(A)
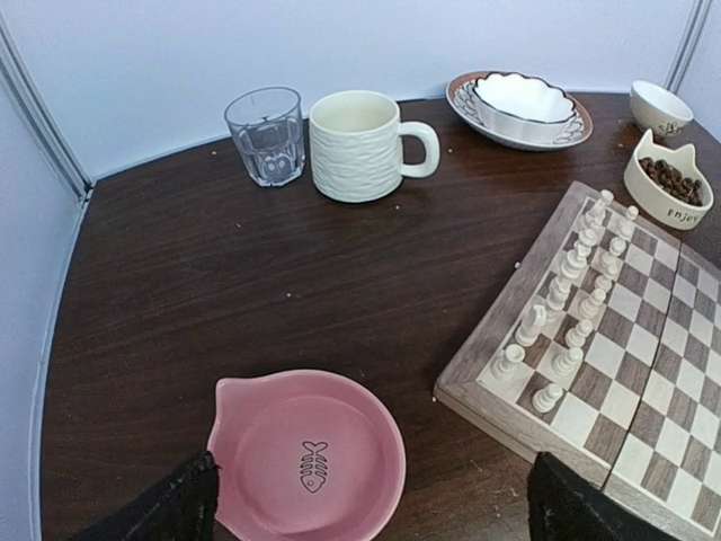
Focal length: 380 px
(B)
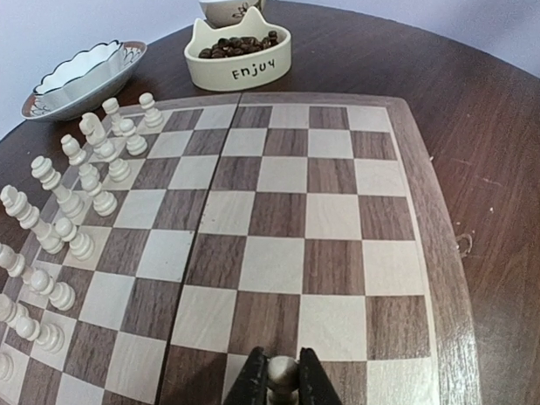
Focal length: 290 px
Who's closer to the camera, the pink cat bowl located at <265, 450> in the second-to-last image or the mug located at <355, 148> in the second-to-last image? pink cat bowl
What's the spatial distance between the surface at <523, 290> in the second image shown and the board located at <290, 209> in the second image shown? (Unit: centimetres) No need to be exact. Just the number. 16
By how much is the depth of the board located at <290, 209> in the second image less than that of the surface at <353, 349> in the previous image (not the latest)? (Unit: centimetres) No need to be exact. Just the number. 14
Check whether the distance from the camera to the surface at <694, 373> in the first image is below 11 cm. No.
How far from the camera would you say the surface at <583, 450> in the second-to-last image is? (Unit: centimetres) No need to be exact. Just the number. 22
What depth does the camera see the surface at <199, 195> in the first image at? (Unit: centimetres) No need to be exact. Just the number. 42
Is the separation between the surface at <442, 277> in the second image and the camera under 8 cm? No.
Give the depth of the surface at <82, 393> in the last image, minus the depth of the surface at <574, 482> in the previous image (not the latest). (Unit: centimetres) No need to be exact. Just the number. 3
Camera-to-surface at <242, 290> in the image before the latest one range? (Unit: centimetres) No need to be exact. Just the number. 33
